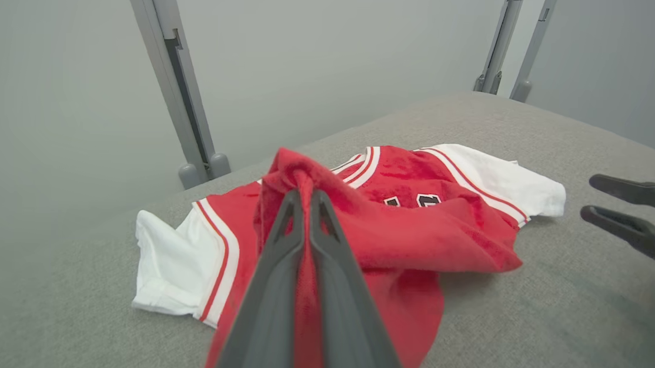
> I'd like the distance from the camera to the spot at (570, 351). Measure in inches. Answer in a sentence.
The distance between the lens and the spot at (570, 351) is 8.3in.
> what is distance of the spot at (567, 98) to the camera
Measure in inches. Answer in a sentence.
The depth of the spot at (567, 98) is 38.0in.
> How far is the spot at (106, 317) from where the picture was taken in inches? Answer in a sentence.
Judging by eye, the spot at (106, 317) is 8.3in from the camera.
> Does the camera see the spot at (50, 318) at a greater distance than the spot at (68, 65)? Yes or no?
no
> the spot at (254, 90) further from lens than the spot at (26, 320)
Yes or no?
yes
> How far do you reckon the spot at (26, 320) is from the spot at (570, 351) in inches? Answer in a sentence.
Taking depth into account, the spot at (26, 320) and the spot at (570, 351) are 16.4in apart.
